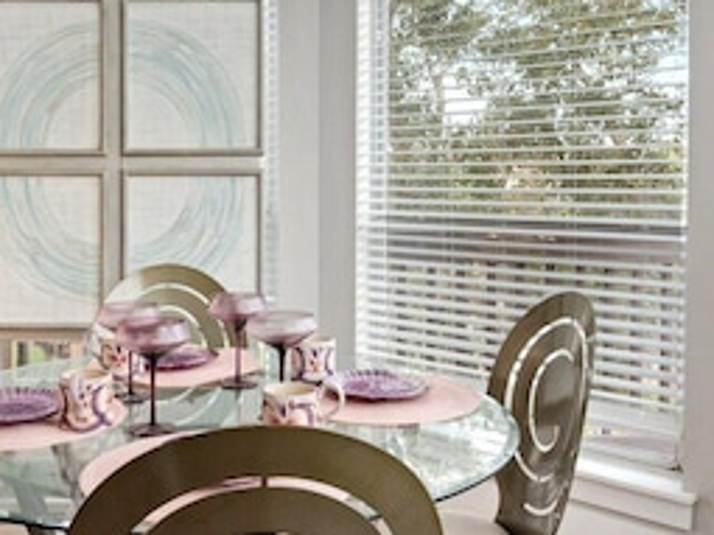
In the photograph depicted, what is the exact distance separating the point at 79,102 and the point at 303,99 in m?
0.96

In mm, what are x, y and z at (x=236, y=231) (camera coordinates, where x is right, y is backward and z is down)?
(-465, -3344, -142)

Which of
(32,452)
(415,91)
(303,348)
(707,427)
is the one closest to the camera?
(32,452)

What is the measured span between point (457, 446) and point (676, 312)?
1.53 metres

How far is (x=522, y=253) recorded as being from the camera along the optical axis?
10.8 ft

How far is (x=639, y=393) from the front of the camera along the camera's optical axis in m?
3.12

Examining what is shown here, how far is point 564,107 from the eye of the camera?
313cm

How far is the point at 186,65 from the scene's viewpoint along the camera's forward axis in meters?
3.24

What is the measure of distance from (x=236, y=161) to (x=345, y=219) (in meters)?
0.59

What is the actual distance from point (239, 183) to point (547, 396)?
170cm

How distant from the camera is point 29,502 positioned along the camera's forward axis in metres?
1.38

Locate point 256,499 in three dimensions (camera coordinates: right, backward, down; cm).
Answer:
(-12, -107, 27)

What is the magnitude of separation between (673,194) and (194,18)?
5.75ft

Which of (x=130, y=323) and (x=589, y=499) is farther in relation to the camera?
(x=589, y=499)

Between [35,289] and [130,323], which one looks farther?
[35,289]

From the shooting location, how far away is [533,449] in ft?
6.45

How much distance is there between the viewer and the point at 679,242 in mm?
2987

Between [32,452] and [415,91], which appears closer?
[32,452]

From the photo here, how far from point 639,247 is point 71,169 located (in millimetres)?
2001

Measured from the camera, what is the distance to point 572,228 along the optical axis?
318 cm

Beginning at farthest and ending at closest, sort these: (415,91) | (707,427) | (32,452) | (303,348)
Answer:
(415,91) > (707,427) > (303,348) > (32,452)

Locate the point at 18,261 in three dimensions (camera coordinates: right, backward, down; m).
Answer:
(-1.29, -3.24, -0.02)

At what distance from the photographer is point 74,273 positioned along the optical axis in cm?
327
